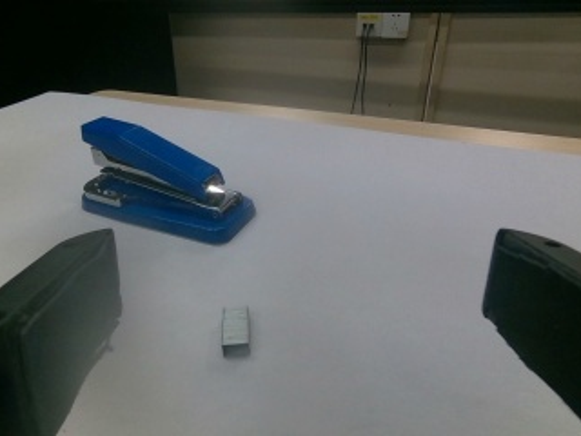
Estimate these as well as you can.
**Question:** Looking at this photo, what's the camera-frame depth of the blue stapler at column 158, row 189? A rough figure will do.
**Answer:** 28 centimeters

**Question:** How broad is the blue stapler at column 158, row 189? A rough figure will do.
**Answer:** 6 centimeters

